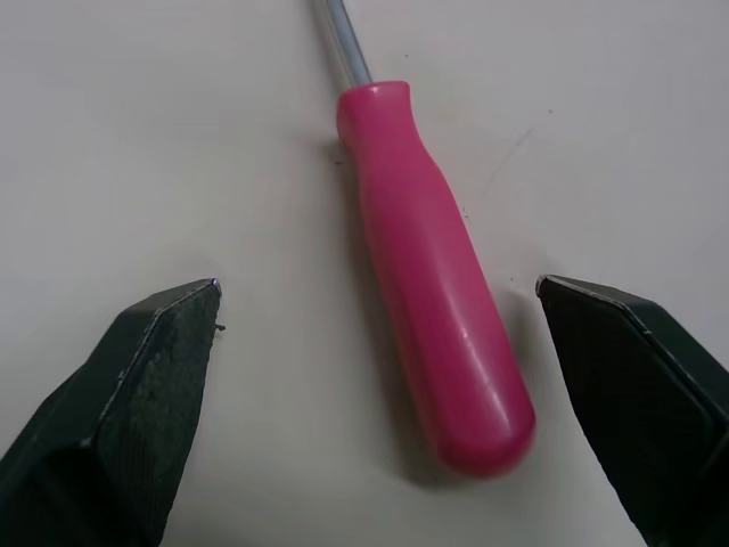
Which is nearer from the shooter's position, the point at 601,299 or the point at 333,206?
the point at 601,299

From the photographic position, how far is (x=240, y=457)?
88 millimetres

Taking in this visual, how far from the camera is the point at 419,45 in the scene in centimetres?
12.4

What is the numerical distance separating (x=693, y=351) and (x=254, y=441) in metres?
0.078

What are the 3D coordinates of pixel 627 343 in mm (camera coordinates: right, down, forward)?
(40, 11, 68)

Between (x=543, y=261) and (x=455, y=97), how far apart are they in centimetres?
5.1

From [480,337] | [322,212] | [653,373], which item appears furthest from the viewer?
[322,212]

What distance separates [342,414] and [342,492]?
0.050ft

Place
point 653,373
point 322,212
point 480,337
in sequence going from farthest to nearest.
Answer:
point 322,212 > point 480,337 > point 653,373

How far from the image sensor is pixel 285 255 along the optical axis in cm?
10.3

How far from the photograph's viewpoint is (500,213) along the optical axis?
0.112m

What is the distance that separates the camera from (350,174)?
11.3 cm

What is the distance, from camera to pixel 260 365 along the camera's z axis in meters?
0.094

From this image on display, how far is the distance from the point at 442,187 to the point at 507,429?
5.1 cm

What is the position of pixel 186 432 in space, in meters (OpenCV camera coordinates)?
(-0.033, 0.029, 0.080)

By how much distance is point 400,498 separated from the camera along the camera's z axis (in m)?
0.089

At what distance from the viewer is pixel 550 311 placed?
9.2 centimetres

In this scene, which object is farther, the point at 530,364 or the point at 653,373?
the point at 530,364

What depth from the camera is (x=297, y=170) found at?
111mm

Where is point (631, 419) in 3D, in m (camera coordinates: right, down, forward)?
(0.041, 0.023, 0.068)

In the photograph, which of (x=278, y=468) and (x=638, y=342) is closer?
(x=638, y=342)

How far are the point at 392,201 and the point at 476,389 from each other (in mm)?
41
